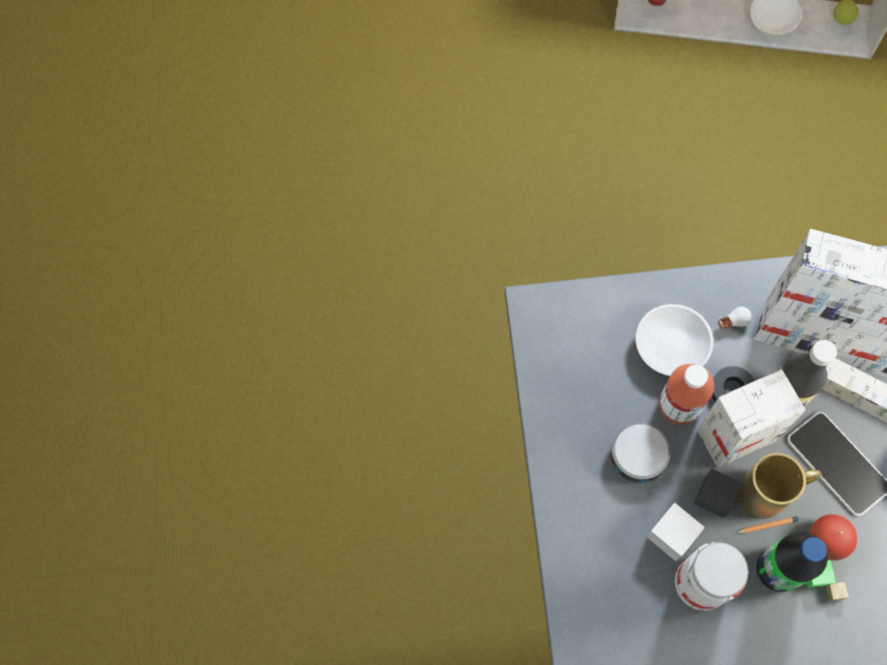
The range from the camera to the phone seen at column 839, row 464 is 1.6 m.
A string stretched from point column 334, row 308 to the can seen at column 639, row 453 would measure 1.2 m.
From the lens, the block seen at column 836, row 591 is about 1.5 m away.
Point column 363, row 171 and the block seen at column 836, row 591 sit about 1.6 m from each other.
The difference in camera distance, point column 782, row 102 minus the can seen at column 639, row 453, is 1.1 m.
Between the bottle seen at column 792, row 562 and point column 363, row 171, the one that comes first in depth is the bottle seen at column 792, row 562.
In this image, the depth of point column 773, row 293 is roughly 1.6 m.
